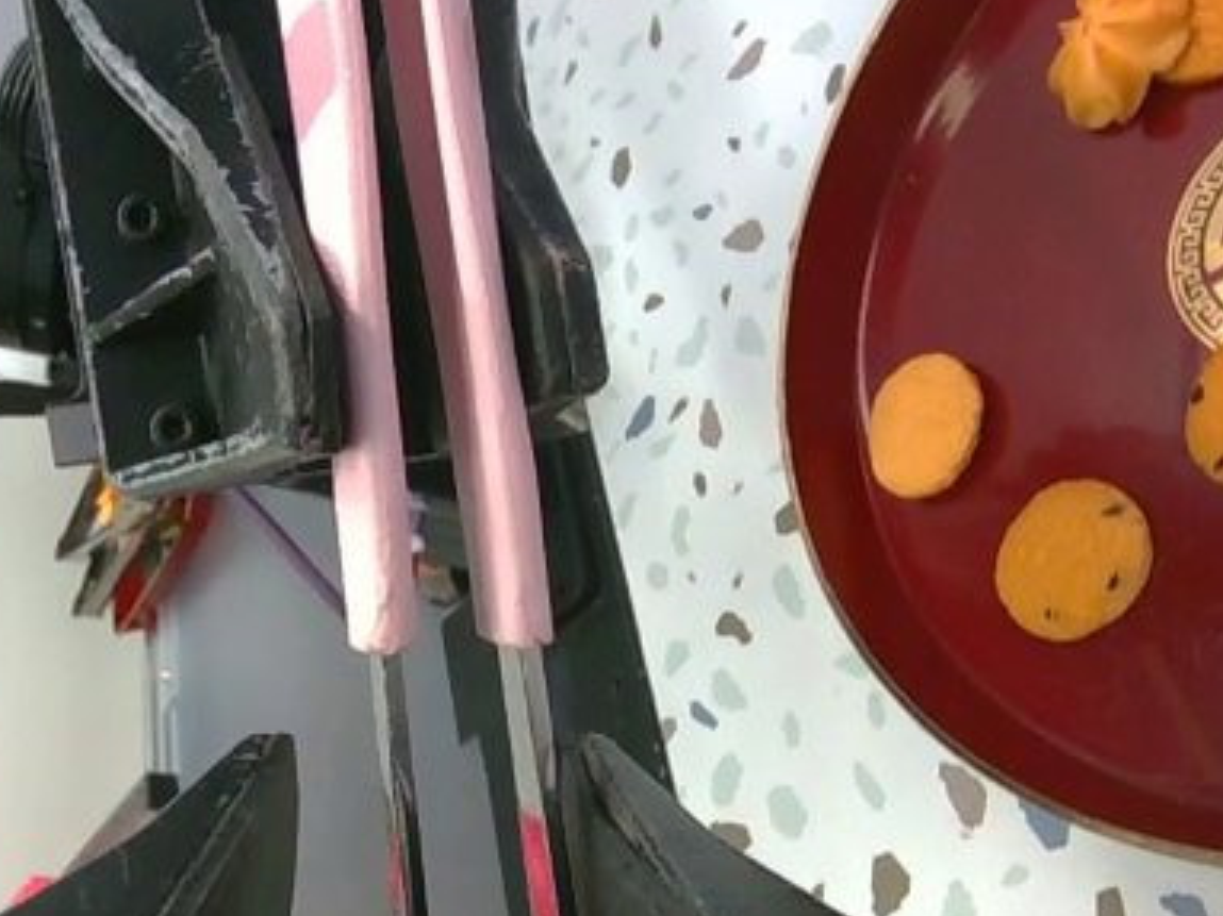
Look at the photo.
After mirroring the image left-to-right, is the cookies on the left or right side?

left

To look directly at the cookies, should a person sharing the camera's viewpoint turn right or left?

right

